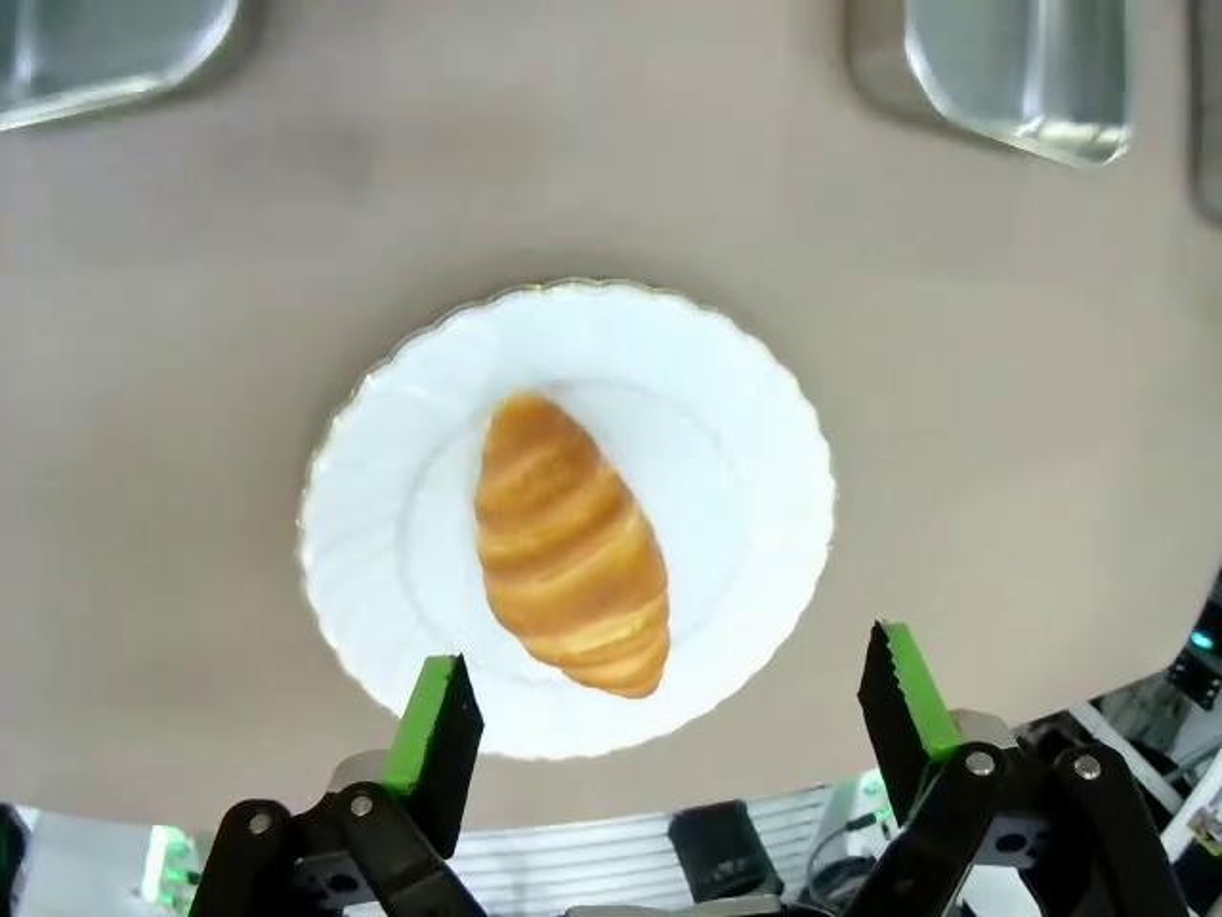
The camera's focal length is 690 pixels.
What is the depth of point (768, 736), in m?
0.370
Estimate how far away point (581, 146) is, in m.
0.230
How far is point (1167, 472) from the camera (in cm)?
37.6
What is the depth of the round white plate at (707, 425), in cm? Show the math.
Physical size ≈ 22.1 cm
Edges: (317, 615), (817, 425)
Apparent size = √((817 - 317)² + (615 - 425)²) = 535 px
Distance = focal length · physical size / apparent size = 690 · 22.1 / 535 = 28.5 cm
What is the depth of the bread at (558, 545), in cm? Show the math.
Physical size ≈ 6.7 cm
Edges: (478, 550), (655, 541)
Apparent size = √((655 - 478)² + (550 - 541)²) = 177 px
Distance = focal length · physical size / apparent size = 690 · 6.7 / 177 = 26.1 cm
